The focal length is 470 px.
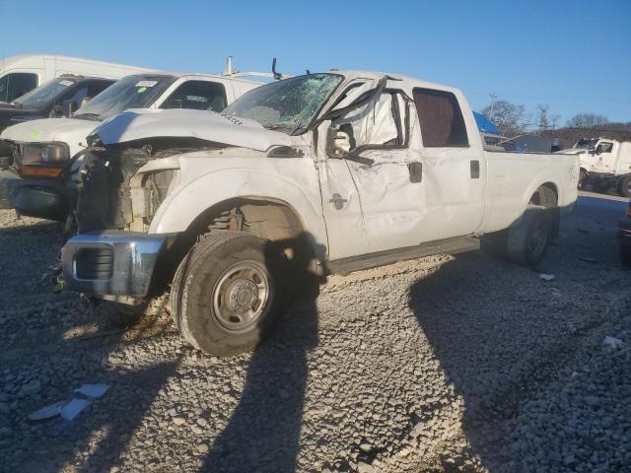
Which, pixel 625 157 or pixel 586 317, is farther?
pixel 625 157

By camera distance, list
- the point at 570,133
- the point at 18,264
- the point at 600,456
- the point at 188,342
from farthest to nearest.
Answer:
the point at 570,133
the point at 18,264
the point at 188,342
the point at 600,456

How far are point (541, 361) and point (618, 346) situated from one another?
25.7 inches

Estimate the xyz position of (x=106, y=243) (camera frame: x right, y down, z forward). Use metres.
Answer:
(-1.32, 0.05, 2.97)

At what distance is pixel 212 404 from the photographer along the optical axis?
9.20ft

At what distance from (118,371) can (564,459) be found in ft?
8.73

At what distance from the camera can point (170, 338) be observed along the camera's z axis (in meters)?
3.58

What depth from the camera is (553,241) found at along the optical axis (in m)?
7.01

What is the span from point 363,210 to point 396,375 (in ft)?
4.49

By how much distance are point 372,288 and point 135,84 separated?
4.34 meters

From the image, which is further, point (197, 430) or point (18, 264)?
point (18, 264)

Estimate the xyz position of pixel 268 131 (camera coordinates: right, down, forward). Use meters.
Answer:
(-0.36, -0.80, 3.57)

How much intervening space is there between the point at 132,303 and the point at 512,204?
4336 millimetres

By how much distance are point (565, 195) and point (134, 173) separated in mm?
5628

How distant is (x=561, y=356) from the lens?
140 inches

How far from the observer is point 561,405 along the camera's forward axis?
2.87 m

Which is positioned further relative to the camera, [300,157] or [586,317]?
[586,317]

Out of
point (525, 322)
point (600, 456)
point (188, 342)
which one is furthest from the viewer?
point (525, 322)

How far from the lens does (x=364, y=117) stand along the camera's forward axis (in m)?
4.12

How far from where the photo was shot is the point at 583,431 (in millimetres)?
2629

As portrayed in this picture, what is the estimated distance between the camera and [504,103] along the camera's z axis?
45.8 m

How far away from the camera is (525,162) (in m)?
5.61

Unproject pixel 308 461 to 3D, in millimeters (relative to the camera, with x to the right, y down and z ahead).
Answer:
(-37, 1138, 2375)
